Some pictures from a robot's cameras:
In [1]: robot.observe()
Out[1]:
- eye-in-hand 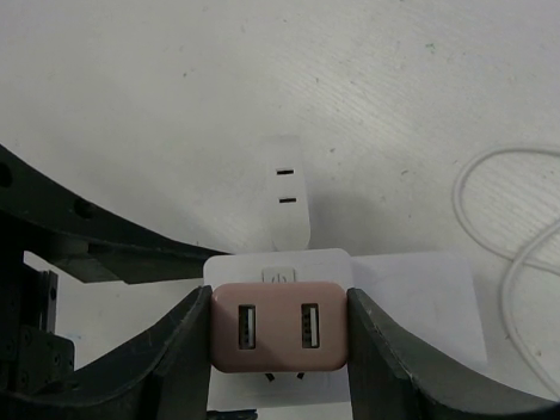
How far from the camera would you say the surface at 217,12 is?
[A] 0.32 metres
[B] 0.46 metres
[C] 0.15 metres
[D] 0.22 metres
A
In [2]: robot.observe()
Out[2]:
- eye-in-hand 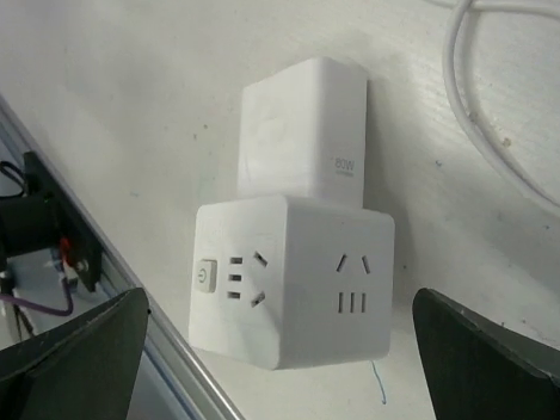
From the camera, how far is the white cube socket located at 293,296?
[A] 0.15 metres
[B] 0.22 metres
A
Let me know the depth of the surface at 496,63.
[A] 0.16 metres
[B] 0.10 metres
A
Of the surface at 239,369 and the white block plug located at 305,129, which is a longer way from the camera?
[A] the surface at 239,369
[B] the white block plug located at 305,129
A
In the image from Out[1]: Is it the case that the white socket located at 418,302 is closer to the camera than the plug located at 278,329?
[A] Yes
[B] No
B
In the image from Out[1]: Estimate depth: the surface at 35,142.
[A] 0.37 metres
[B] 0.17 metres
A
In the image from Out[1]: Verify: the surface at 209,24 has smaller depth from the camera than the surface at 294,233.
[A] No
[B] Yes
A
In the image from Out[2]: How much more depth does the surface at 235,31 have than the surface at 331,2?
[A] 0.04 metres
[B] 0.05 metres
B
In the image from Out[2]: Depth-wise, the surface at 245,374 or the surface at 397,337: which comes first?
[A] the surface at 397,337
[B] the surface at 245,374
A
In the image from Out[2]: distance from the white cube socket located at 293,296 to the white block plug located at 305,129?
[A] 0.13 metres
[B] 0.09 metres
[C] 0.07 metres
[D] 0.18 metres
C
